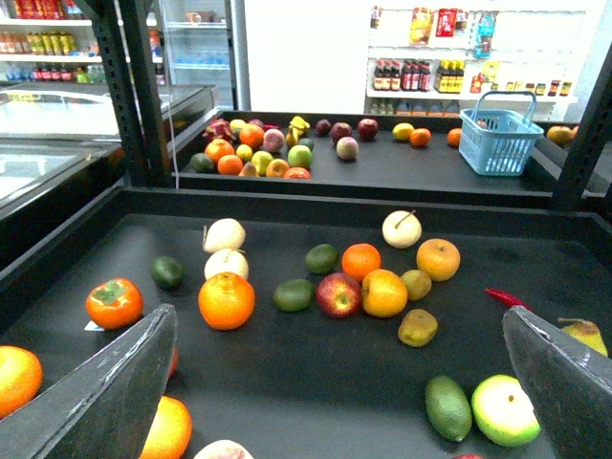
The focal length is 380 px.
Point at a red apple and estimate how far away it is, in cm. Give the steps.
Location: (338, 294)
Edge pixels: (329, 275), (349, 314)
Span in pixels = √((349 − 329)² + (314 − 275)²) = 44 px
True span ≈ 7.8 cm
Depth = focal length × true span / span in pixels = 380 × 7.8 / 44 = 67.4 cm
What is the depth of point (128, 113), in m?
0.911
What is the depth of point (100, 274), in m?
0.809
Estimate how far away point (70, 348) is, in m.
0.634
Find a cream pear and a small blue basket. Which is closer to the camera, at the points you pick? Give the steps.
Cream pear: pixel (402, 228), depth ≈ 87.3 cm
Small blue basket: pixel (500, 138), depth ≈ 128.7 cm
Depths: 87.3 < 128.7
Closer to the camera: cream pear
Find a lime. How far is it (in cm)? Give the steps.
Location: (447, 406)
Edge pixels: (428, 419), (466, 400)
Span in pixels = √((466 − 428)² + (419 − 400)²) = 42 px
True span ≈ 5.7 cm
Depth = focal length × true span / span in pixels = 380 × 5.7 / 42 = 51.6 cm
